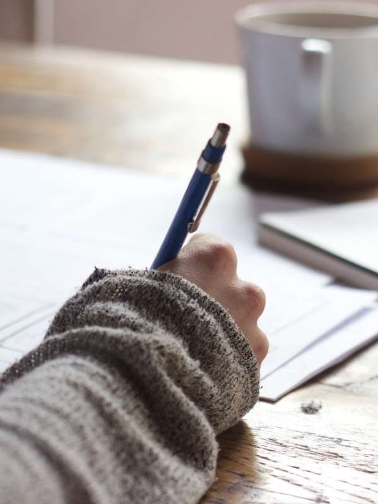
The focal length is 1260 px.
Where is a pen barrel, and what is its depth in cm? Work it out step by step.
Position in the image: (183, 218)
Edge pixels: (155, 269), (205, 173)
Span in the image = sqrt((205 - 155)^2 + (269 - 173)^2) = 108 px
Actual span ≈ 5.7 cm
Distance = focal length * actual span / span in the image = 1260 * 5.7 / 108 = 66.5 cm
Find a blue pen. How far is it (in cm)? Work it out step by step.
Position in the image: (194, 197)
Edge pixels: (154, 269), (227, 124)
Span in the image = sqrt((227 - 154)^2 + (269 - 124)^2) = 162 px
Actual span ≈ 8.5 cm
Distance = focal length * actual span / span in the image = 1260 * 8.5 / 162 = 66.1 cm
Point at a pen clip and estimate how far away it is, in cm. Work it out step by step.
Position in the image: (205, 203)
Edge pixels: (191, 232), (218, 173)
Span in the image = sqrt((218 - 191)^2 + (232 - 173)^2) = 65 px
Actual span ≈ 3.4 cm
Distance = focal length * actual span / span in the image = 1260 * 3.4 / 65 = 65.9 cm
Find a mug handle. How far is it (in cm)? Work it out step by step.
Position in the image: (315, 85)
Edge pixels: (315, 38), (317, 133)
Span in the image = sqrt((317 - 315)^2 + (133 - 38)^2) = 95 px
Actual span ≈ 7.9 cm
Distance = focal length * actual span / span in the image = 1260 * 7.9 / 95 = 104.8 cm
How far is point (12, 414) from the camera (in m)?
0.544
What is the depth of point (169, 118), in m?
1.337
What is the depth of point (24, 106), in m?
1.370
